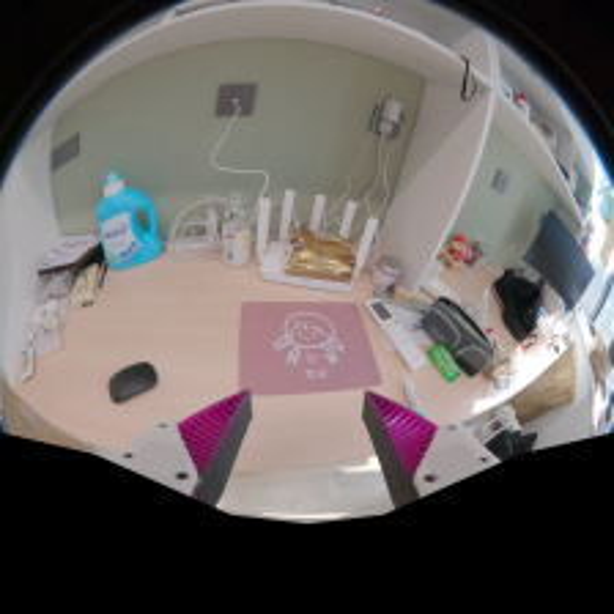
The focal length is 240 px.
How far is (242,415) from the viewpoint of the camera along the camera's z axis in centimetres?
13.1

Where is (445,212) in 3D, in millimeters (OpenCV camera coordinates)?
(300, -204, 429)

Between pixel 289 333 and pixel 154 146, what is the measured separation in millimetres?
580

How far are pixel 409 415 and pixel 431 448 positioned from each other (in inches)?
1.42

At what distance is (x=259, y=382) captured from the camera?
391 millimetres

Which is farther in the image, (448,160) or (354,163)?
(354,163)

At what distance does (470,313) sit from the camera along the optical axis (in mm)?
585

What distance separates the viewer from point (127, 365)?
34.9cm

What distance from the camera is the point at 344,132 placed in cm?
48.1

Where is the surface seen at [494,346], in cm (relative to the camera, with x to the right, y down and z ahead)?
(46.4, 10.0, 45.0)

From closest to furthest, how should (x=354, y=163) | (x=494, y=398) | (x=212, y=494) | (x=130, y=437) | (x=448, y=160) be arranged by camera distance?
1. (x=212, y=494)
2. (x=130, y=437)
3. (x=448, y=160)
4. (x=494, y=398)
5. (x=354, y=163)

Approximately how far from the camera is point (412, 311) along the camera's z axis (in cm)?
57.2

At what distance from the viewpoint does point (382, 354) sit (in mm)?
473

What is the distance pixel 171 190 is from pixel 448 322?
755 millimetres

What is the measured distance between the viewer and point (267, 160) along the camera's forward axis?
0.513 m

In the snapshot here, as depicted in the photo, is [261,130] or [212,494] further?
[261,130]

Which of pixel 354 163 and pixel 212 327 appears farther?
pixel 354 163

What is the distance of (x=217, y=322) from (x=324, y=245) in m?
0.281

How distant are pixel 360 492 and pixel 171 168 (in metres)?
1.384

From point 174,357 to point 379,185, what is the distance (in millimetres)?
670

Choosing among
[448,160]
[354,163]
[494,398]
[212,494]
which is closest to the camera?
[212,494]

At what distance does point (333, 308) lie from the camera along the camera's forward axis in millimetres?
537

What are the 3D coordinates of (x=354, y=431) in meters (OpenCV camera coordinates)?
(0.079, 0.209, 0.356)
